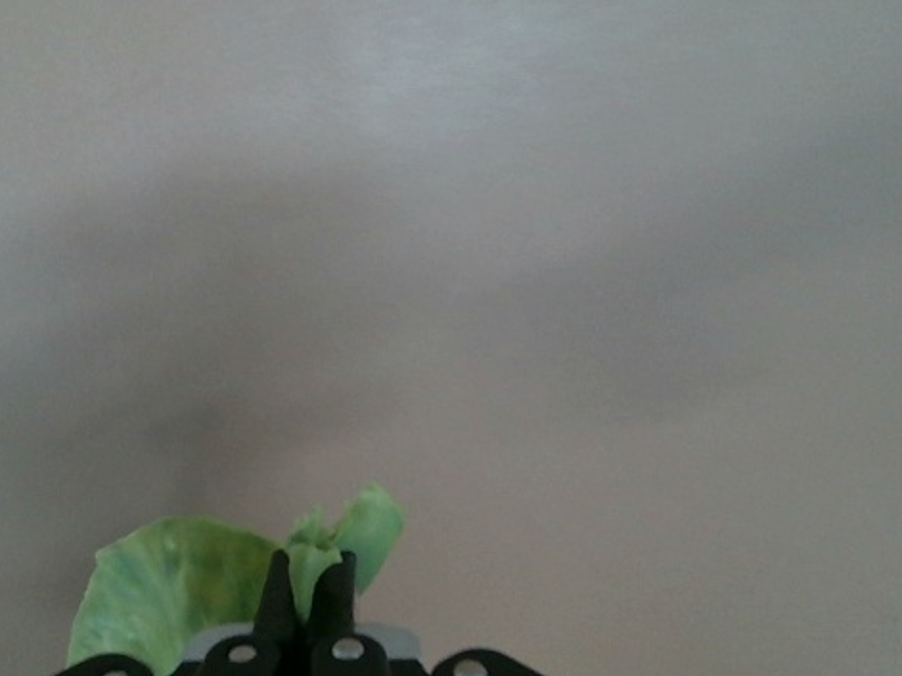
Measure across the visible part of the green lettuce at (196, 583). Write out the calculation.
Physical size ≈ 8.0 cm
Opposite edges: (69, 638), (393, 500)
Size in the image = √((393 - 69)² + (638 - 500)²) = 352 px
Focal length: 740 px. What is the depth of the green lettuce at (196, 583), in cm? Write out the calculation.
Depth = focal length × physical size / size in the image = 740 × 8.0 / 352 = 16.8 cm
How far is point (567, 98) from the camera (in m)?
0.32
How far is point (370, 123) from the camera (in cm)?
32.0
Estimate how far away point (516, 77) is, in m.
0.32
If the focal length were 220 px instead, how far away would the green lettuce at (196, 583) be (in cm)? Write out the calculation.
Depth = focal length × physical size / size in the image = 220 × 8.0 / 352 = 5.0 cm
